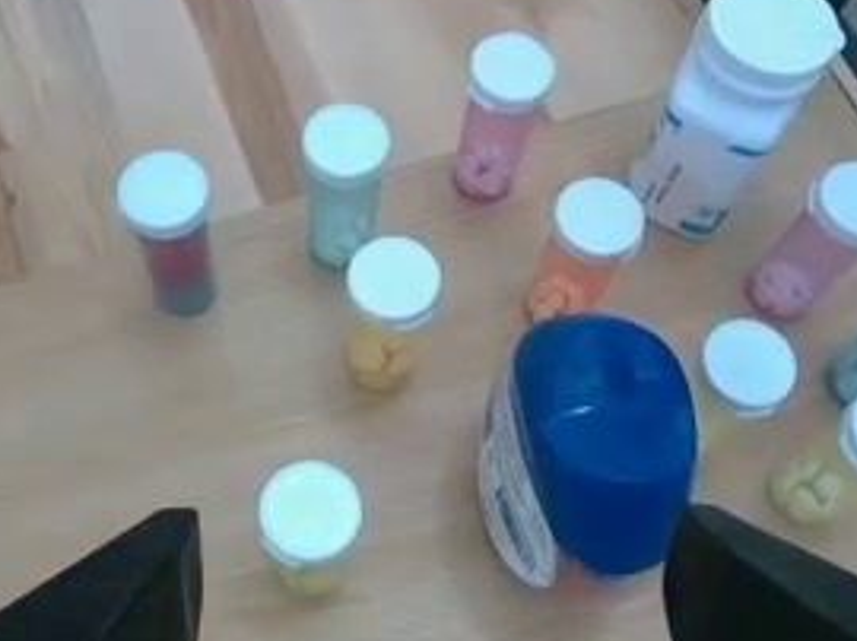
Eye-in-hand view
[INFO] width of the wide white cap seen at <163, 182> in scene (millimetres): 26
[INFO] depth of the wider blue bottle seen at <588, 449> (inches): 9.6
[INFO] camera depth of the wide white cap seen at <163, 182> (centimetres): 30.3
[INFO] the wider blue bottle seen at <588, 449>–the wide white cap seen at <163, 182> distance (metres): 0.145
